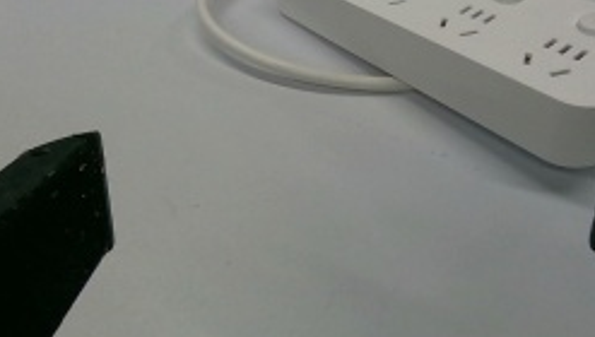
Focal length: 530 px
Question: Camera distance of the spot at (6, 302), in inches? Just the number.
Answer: 2.7

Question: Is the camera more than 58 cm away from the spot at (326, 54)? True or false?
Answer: false

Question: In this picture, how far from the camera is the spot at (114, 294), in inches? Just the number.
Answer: 7.8

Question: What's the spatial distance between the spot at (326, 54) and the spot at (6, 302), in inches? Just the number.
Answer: 9.2

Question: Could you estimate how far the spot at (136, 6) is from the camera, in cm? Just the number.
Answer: 33.6

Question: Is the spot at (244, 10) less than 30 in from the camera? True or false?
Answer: true

